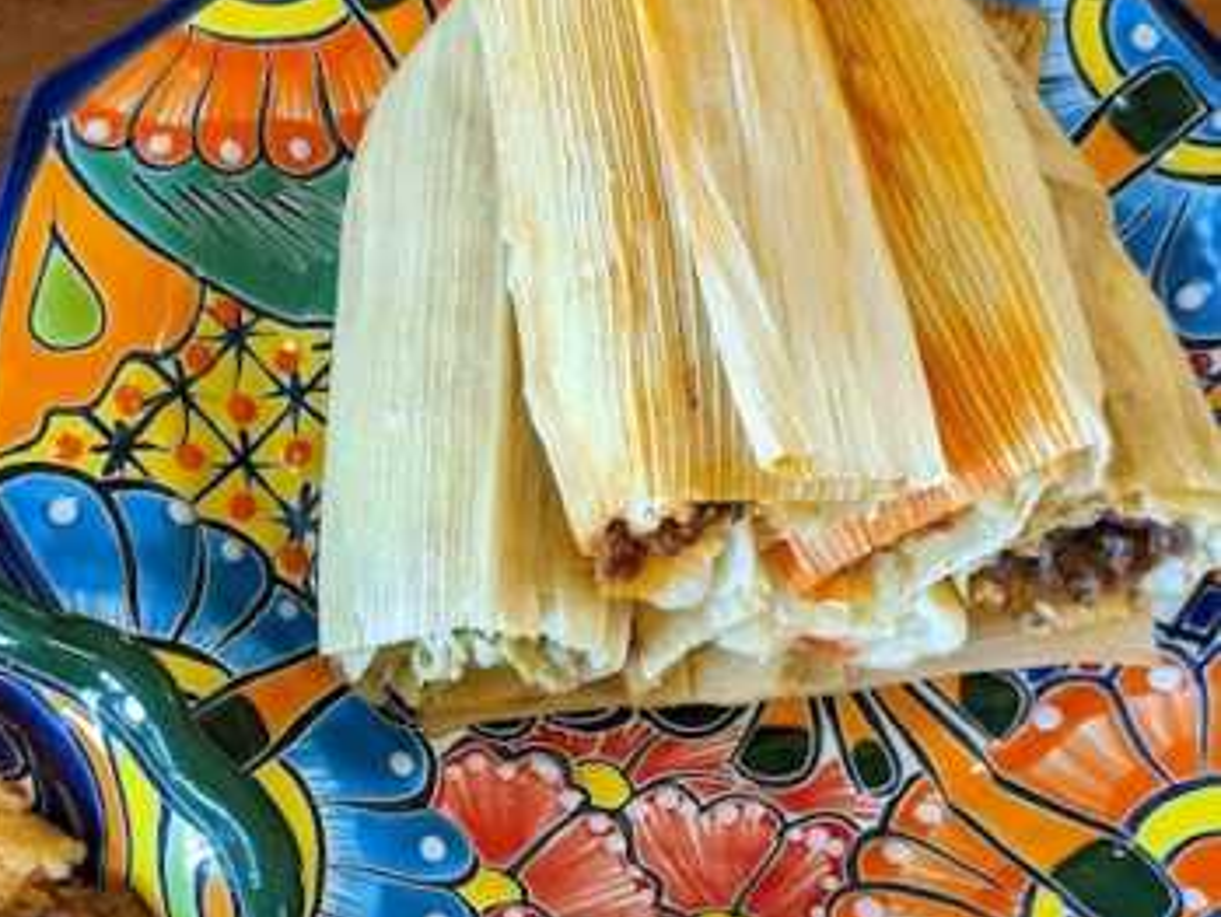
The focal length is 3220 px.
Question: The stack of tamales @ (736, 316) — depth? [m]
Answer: around 0.635 m

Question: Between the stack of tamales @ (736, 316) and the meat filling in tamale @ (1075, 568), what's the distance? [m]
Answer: around 0.101 m

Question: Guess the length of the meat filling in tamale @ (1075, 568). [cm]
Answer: around 4.8 cm

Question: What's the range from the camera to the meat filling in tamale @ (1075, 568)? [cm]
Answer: around 68.0 cm

